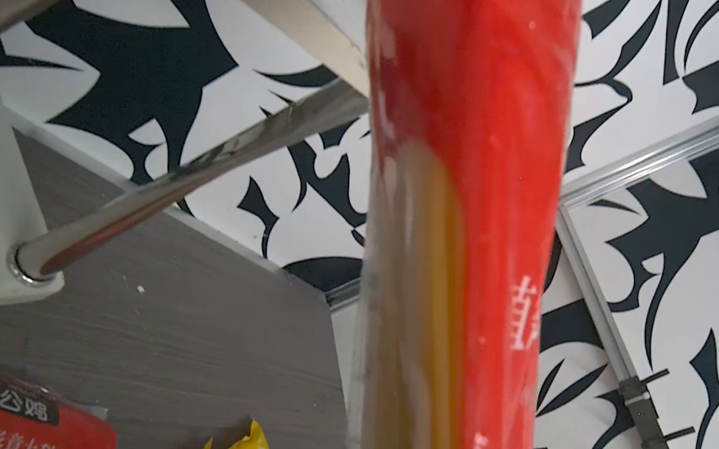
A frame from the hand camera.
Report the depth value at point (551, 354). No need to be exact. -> about 76 centimeters
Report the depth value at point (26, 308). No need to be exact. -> about 44 centimeters
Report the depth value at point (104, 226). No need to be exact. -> about 35 centimeters
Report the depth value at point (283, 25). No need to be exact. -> about 18 centimeters
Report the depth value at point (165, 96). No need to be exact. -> about 57 centimeters
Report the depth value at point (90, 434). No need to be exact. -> about 40 centimeters
